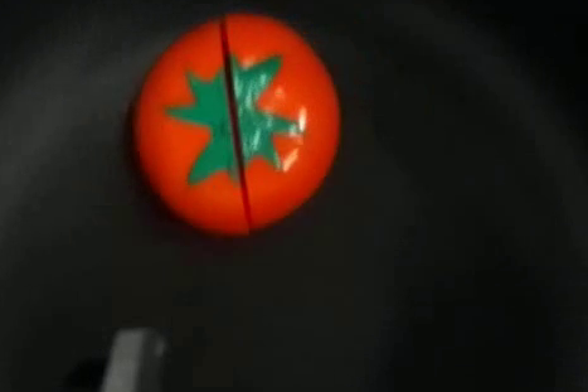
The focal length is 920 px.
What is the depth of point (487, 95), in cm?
28.2
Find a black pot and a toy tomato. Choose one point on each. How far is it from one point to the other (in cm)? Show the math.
Black pot: at (582, 201), depth: about 27.3 cm
Toy tomato: at (236, 119), depth: about 24.9 cm
Difference in the image plane: about 10.4 cm
Depth difference = 27.3 - 24.9 = 2.4 cm
Total distance = sqrt(difference in the image plane^2 + depth difference^2) = sqrt(10.4^2 + 2.4^2) = 10.7 cm
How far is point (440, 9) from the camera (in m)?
0.270
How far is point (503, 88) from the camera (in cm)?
27.8
